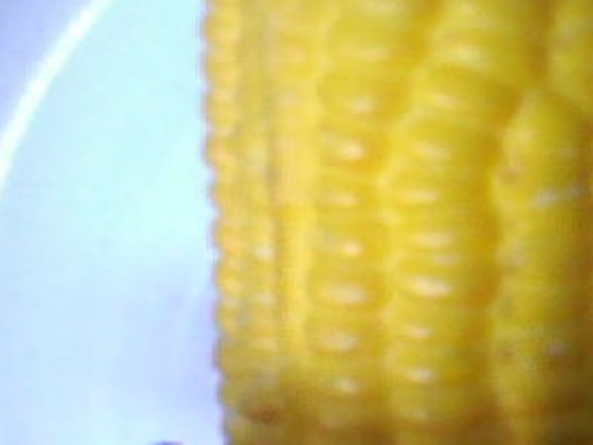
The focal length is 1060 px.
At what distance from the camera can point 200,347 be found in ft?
0.508

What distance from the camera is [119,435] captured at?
0.162m

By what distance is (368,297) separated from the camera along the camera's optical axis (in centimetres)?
9.0

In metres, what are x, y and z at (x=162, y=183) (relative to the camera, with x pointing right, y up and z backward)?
(-0.019, 0.005, -0.153)

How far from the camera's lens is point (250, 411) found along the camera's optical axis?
9.9cm

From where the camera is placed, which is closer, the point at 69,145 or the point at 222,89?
the point at 222,89

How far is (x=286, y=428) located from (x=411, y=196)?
0.080ft

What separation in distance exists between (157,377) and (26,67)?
4.7cm

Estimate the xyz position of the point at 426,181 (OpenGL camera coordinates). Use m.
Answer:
(0.011, 0.003, -0.086)

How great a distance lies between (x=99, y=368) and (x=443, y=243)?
3.45 inches

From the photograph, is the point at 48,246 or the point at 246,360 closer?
the point at 246,360

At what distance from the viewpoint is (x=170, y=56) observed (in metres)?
0.148

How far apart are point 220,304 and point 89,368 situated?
63 mm

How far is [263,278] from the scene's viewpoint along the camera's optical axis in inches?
3.81

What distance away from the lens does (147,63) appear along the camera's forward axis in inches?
5.89

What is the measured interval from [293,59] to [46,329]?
0.279 feet

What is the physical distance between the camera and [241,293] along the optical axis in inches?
3.93

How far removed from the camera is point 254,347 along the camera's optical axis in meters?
0.098

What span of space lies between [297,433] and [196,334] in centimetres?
6.2

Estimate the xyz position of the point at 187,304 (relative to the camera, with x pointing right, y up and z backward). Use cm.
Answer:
(-1.5, -1.2, -15.5)
